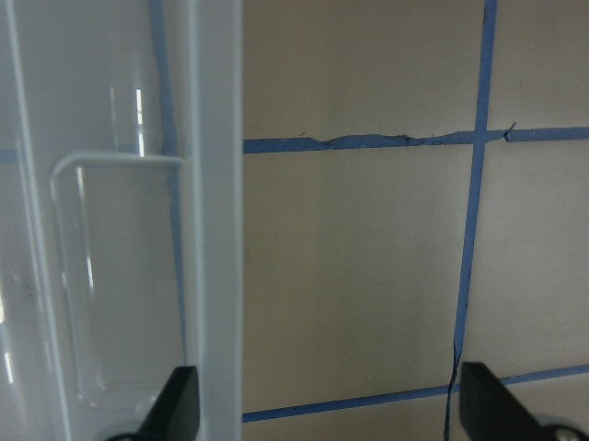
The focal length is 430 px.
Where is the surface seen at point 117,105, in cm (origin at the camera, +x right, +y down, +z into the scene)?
(-12.5, -7.7, 29.0)

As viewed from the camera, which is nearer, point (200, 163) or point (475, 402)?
point (475, 402)

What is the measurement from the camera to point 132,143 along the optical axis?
29.8 centimetres

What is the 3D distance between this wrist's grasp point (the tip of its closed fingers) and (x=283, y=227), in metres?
0.18

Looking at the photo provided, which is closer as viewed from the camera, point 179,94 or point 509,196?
point 179,94

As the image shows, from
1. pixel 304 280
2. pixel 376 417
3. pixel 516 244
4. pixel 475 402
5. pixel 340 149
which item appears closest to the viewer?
pixel 475 402

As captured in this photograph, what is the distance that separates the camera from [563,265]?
39.0cm

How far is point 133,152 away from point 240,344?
0.17 m

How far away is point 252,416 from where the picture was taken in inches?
14.92

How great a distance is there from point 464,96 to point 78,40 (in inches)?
10.89

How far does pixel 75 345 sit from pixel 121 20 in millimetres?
243

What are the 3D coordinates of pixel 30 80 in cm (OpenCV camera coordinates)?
(-17.6, -9.0, 27.6)

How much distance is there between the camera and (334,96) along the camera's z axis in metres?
0.31

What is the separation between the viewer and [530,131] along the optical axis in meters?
0.35

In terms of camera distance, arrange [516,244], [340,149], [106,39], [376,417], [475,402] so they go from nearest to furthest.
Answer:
[475,402] → [106,39] → [340,149] → [516,244] → [376,417]

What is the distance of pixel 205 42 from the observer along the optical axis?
0.29 m

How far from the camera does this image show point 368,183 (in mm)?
336

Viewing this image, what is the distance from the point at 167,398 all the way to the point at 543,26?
0.36m

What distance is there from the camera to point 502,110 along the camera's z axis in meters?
0.34

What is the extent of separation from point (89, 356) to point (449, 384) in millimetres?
321

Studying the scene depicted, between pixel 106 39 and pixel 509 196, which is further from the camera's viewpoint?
pixel 509 196

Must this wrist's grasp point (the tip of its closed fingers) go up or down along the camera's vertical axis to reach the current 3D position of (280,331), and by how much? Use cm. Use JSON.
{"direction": "down", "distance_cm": 3.6}

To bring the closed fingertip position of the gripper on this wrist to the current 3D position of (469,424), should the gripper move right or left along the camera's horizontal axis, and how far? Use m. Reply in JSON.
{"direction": "right", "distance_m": 0.045}

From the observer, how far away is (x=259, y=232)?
1.089 ft

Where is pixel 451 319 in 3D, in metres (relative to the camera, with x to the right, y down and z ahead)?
(0.137, 0.092, 0.385)

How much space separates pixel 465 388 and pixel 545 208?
0.932ft

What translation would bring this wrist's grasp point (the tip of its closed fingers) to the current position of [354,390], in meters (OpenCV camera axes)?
(0.039, 0.098, 0.230)
